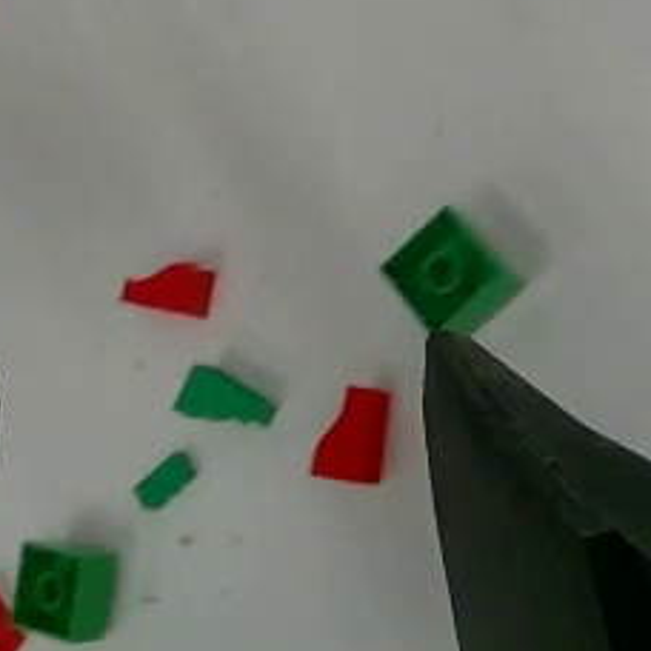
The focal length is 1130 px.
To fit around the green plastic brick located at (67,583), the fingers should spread 3.6 cm.
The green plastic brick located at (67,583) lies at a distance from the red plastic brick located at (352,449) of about 12.4 cm.
